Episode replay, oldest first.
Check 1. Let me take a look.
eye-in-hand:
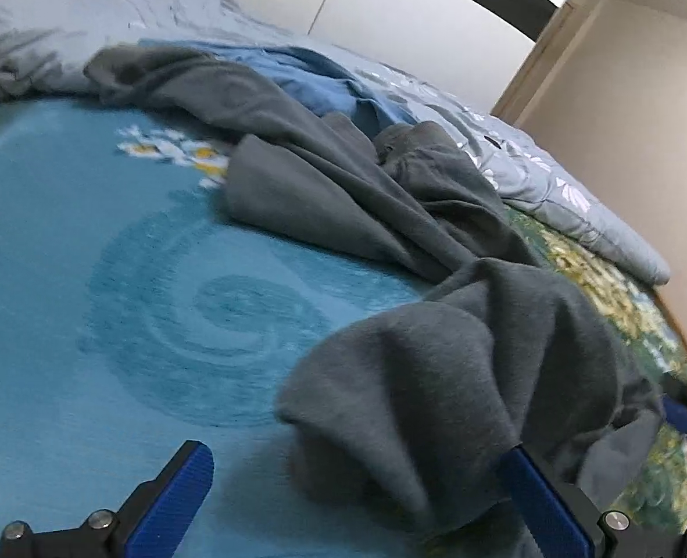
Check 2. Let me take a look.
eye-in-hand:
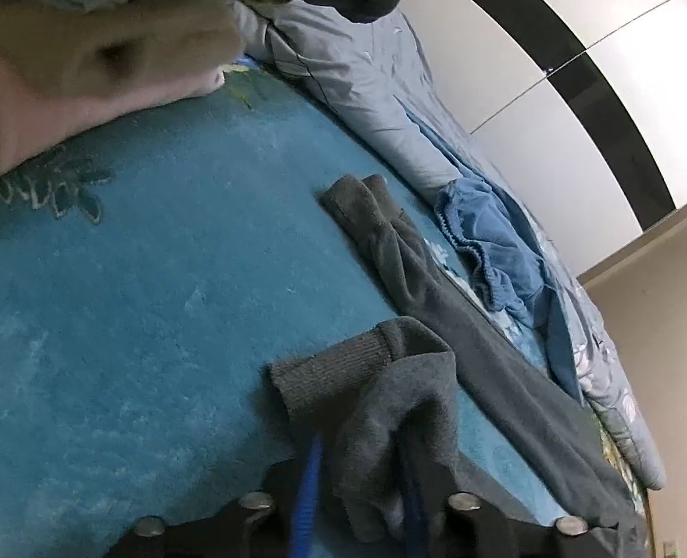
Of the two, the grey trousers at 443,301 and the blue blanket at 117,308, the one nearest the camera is the blue blanket.
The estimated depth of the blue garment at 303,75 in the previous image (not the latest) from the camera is 45.4 cm.
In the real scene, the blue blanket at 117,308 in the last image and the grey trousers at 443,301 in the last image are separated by 23.3 cm, point to point.
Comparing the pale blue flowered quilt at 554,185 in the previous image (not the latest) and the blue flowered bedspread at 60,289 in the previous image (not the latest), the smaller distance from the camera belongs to the blue flowered bedspread.
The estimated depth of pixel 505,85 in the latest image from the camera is 141.8 cm.
